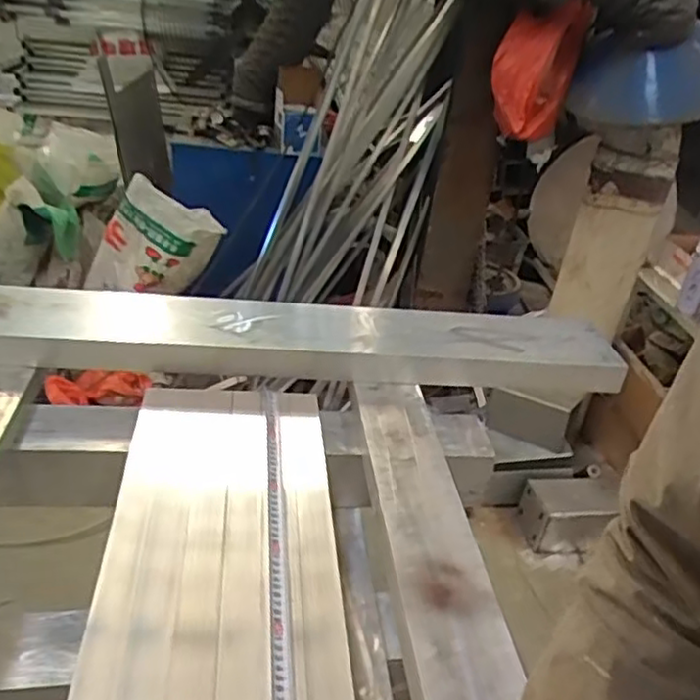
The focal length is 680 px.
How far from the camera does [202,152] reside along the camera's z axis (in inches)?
79.29

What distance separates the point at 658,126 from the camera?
1.626 m

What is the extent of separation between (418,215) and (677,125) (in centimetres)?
73.6

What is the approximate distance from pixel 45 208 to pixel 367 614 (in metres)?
1.642

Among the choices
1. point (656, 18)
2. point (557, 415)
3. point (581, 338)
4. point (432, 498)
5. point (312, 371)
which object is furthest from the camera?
point (557, 415)

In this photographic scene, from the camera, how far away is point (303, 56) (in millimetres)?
2210

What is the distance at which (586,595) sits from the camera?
42.2 centimetres

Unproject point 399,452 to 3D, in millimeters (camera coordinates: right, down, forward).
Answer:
(64, 132, 876)

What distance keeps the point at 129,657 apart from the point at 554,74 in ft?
5.025

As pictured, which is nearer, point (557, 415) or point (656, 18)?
point (656, 18)

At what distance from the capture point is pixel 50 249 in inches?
80.67

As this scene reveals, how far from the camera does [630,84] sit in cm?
155.6

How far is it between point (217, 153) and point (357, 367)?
1.237m

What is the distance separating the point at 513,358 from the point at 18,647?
2.486 feet

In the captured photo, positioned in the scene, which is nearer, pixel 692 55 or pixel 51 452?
pixel 51 452

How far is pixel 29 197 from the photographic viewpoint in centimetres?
193.6

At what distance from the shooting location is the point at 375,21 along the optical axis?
1.822m

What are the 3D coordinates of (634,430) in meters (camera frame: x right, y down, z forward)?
(0.889, 0.250, 2.142)

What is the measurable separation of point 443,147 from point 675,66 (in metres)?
0.579

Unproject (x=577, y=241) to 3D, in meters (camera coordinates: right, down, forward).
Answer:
(0.604, -0.289, 1.818)

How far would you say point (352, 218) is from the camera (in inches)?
83.83

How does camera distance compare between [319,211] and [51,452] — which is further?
[319,211]

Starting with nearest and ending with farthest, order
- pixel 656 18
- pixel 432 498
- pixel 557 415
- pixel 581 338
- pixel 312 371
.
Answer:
pixel 432 498, pixel 312 371, pixel 581 338, pixel 656 18, pixel 557 415
